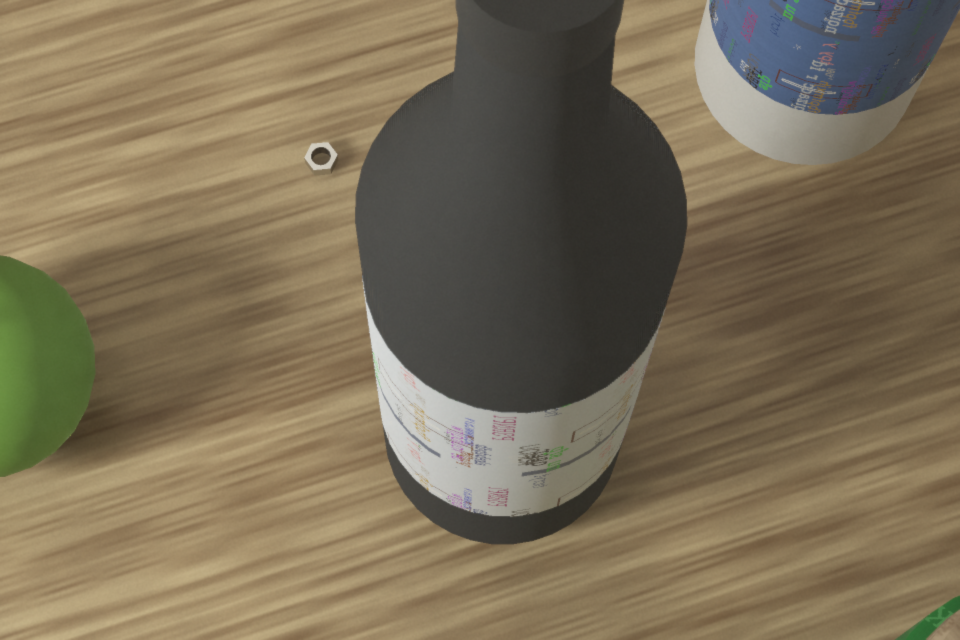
How far from the bottle seen at (516, 269) is the surface at (725, 216)?
A. 122 mm B. 249 mm
B.
How far from the surface at (489, 530) is the nut seen at (317, 150)?
A. 946 mm B. 146 mm C. 508 mm D. 272 mm
B.
How far from the surface at (450, 388) is the surface at (602, 428)?
A. 13 mm B. 39 mm C. 23 mm D. 66 mm
D.
How far from the surface at (959, 449) is the surface at (468, 506)?
A. 74 mm B. 49 mm C. 111 mm D. 167 mm
D.
How much larger is the depth of the surface at (761, 74) than that of the bottle seen at (516, 269)?
A. 197 mm B. 393 mm C. 49 mm D. 99 mm
A.
Quick sanity check: the nut seen at (317, 150) more than 300 mm out from the camera?
A. No B. Yes
B.
